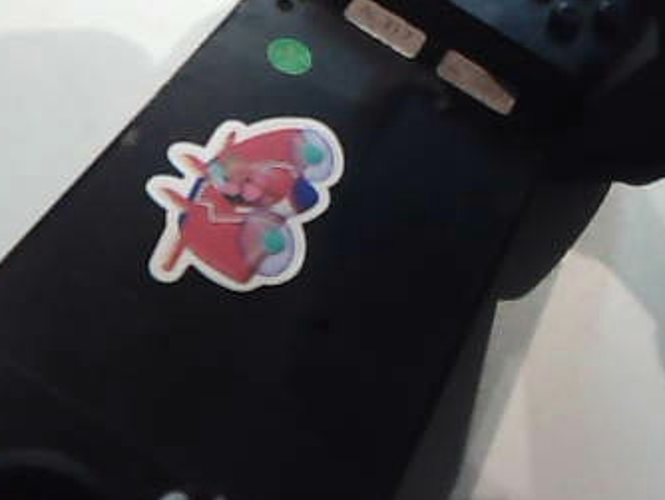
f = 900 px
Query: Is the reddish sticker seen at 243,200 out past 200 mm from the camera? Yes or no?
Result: No.
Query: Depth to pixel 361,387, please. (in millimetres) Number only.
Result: 160
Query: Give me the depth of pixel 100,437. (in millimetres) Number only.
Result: 137
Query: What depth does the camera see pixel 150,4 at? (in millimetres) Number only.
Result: 225
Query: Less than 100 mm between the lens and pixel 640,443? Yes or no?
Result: No.
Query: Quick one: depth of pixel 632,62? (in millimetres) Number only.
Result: 188
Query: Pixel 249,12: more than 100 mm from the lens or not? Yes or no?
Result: Yes.
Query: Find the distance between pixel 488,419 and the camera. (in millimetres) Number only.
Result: 210
